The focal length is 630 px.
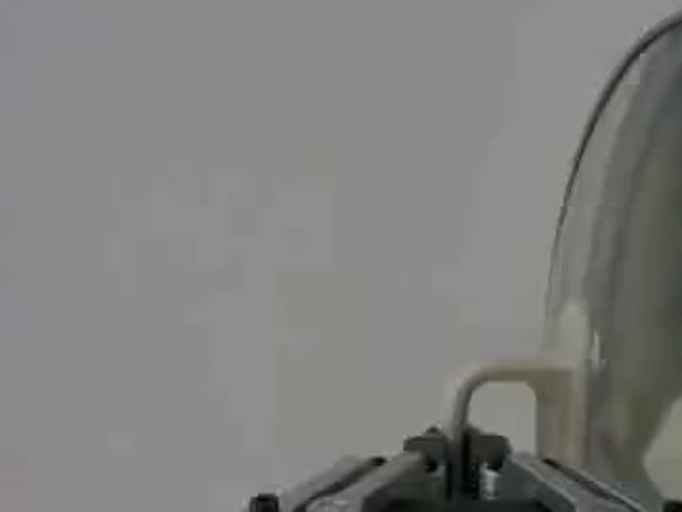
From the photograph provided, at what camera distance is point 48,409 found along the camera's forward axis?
52.0 cm

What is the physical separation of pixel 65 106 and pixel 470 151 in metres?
0.315

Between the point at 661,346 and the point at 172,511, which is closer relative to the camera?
the point at 661,346

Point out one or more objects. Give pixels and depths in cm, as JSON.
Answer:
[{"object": "lid handle", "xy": [497, 400], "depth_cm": 50.5}]

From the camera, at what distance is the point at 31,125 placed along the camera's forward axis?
1.718 ft

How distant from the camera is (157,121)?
0.513 metres

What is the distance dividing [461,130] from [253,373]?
0.250 meters

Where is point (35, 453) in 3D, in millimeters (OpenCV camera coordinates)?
(-238, 156, 521)

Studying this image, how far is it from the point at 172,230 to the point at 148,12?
0.169 meters

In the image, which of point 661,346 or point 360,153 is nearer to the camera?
point 661,346

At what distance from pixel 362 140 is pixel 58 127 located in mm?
235

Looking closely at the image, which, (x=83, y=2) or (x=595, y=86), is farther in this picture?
(x=83, y=2)

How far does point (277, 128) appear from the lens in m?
0.502

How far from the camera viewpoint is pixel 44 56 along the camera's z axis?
52.4cm

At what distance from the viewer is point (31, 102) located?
1.720 ft

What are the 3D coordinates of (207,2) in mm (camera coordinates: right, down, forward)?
(-100, -195, 510)

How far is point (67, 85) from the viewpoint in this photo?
0.522m

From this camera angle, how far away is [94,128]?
0.518 m
